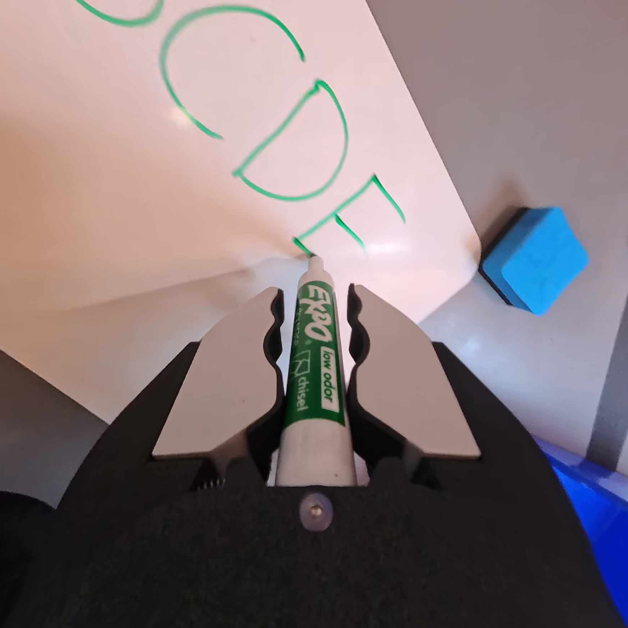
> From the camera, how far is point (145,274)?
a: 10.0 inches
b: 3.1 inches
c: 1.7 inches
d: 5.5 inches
d
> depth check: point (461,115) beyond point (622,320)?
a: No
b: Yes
a
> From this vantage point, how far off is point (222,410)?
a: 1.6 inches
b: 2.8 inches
b
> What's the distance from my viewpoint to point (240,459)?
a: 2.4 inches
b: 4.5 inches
a
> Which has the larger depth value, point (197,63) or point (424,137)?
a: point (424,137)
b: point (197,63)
a
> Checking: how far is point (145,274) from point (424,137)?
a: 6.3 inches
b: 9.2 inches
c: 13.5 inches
a
